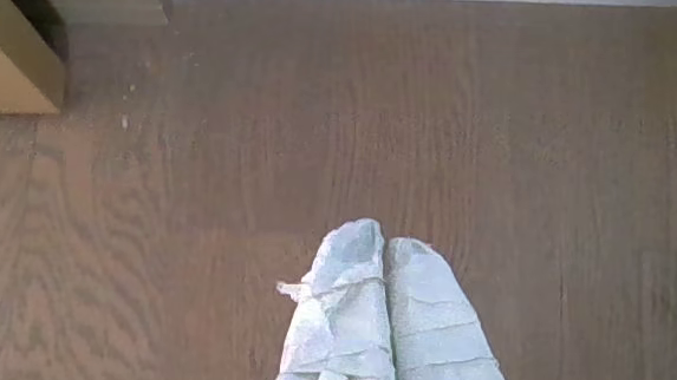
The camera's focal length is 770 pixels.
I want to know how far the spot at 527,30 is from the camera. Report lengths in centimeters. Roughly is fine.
Roughly 70 centimeters from the viewpoint.
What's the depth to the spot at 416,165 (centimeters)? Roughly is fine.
Looks like 66 centimeters.
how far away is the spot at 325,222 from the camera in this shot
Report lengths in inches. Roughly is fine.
Close to 25 inches.
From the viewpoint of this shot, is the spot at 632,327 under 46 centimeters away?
no
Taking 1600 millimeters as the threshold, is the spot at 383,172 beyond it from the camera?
no
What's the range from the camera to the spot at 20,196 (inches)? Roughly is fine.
26 inches or so.
